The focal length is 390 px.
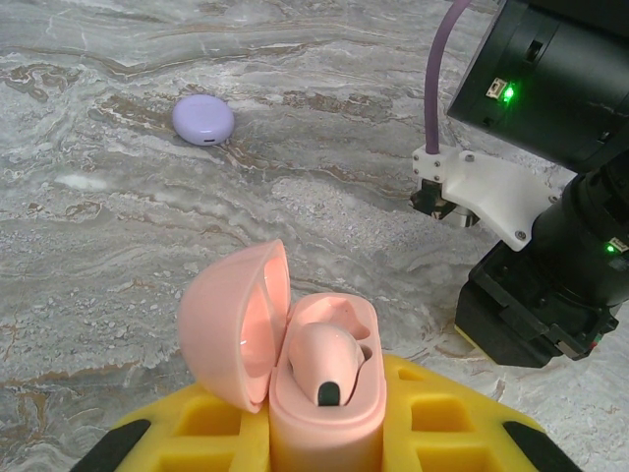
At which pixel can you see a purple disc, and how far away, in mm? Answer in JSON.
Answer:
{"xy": [204, 118], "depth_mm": 309}

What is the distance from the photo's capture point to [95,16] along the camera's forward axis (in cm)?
38.1

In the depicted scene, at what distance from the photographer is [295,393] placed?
0.207 ft

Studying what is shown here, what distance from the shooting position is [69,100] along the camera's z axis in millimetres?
312

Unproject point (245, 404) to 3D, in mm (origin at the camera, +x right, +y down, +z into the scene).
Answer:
(-12, 27, 61)

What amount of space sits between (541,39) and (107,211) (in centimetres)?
26.4

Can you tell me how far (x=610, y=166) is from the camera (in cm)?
16.0

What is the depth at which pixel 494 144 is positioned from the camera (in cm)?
41.9

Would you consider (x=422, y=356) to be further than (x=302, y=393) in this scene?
Yes

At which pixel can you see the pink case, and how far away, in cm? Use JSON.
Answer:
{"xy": [325, 418], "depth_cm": 5.9}

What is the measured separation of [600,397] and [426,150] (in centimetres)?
22.3

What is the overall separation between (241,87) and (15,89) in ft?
0.599

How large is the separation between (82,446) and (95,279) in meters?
0.094

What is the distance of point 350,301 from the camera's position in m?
0.093

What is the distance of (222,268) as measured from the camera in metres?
0.074

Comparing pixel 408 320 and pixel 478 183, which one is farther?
pixel 408 320

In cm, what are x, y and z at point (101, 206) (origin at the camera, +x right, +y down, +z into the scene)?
(-15.1, -2.1, 26.6)

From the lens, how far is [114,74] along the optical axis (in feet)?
1.120

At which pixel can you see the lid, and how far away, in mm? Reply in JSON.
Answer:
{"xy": [230, 329], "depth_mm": 59}

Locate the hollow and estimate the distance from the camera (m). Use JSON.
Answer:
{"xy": [345, 318], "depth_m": 0.092}

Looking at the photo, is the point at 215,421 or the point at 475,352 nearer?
the point at 215,421
